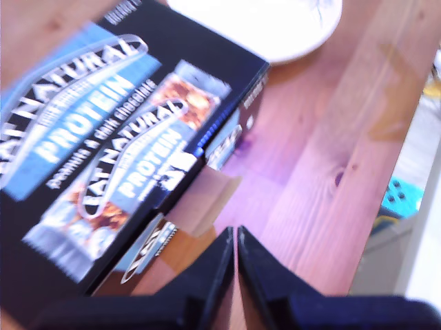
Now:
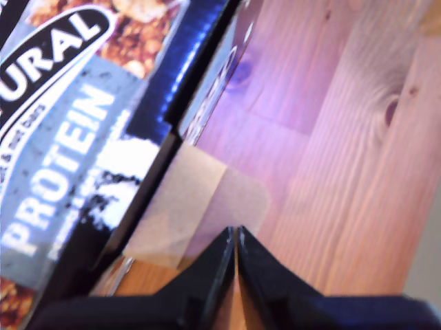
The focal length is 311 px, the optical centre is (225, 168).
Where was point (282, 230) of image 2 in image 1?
hidden
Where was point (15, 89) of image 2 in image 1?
[139, 127]
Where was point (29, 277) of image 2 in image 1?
[128, 207]
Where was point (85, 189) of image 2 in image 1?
[160, 171]
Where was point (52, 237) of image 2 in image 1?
[142, 190]
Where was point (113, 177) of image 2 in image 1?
[173, 168]
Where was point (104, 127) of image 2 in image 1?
[174, 147]
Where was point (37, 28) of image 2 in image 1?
[152, 105]
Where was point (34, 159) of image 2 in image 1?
[141, 156]
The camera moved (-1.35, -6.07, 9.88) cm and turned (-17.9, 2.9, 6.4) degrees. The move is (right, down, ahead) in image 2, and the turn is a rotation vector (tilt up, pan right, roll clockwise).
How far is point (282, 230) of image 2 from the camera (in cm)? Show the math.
Same point in image 1: hidden, so can't triangulate
Estimated depth: about 18.6 cm
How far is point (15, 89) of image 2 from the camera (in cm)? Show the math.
Same point in image 1: (139, 127)
Lens distortion: small
Without the rotation = (139, 127) rotated by (17.9, -2.9, -6.4) degrees = (102, 31)
Disparity in x = 102 - 15 = 87 px
Pixels from centre = 102 - 225 = -123 px
Depth = (focal length * move right - pixels from centre * move ahead) / disparity = (311 * (-1.35) - (-123) * 9.88) / 87 = (-419.85 - (-1215.24)) / 87 = 795.39 / 87 = 9.1 cm
